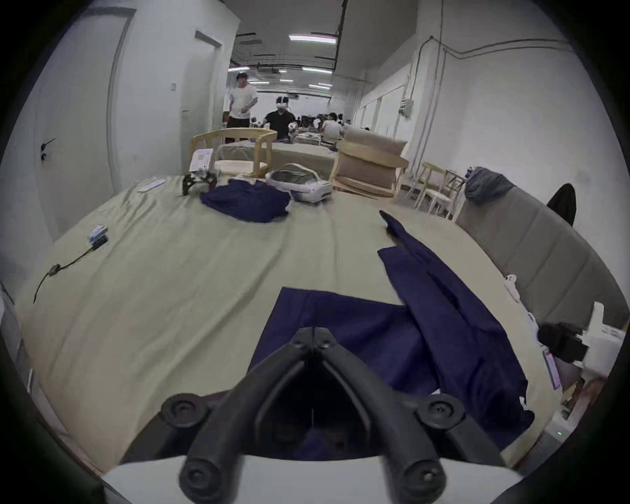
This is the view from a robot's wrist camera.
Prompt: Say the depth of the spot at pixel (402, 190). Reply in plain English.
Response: The distance from the camera to the spot at pixel (402, 190) is 3.258 metres.

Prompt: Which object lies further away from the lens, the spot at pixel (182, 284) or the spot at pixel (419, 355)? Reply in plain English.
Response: Of the spot at pixel (182, 284) and the spot at pixel (419, 355), the camera is farther from the spot at pixel (182, 284).

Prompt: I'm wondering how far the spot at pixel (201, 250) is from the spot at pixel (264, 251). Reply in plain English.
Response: A straight line from the spot at pixel (264, 251) to the spot at pixel (201, 250) would be 0.154 metres long.

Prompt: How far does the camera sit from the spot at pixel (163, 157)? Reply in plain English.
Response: From where the picture was taken, the spot at pixel (163, 157) is about 1.643 metres away.

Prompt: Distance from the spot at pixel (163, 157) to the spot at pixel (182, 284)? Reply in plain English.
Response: Taking depth into account, the spot at pixel (182, 284) and the spot at pixel (163, 157) are 2.425 metres apart.

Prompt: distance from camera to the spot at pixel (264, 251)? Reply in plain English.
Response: The photo places the spot at pixel (264, 251) at a depth of 0.432 metres.

